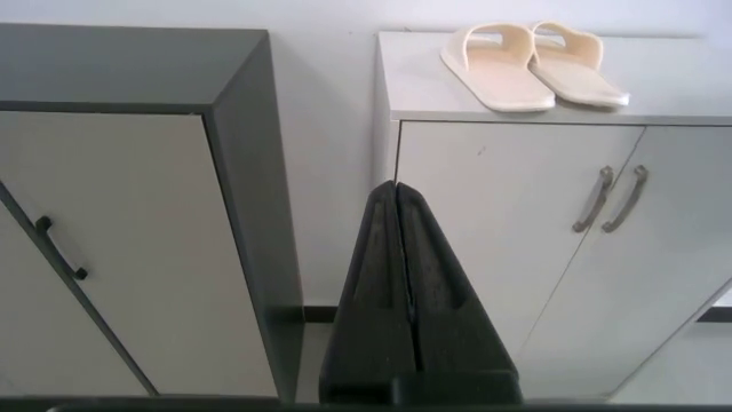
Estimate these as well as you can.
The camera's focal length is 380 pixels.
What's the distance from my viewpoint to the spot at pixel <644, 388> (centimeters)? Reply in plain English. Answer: The estimated depth of the spot at pixel <644, 388> from the camera is 71.5 cm.
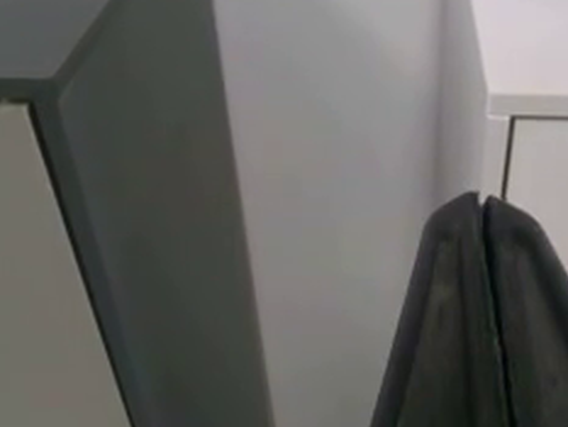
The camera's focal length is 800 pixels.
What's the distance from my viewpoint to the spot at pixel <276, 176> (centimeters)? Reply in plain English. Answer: The estimated depth of the spot at pixel <276, 176> from the camera is 71.0 cm.
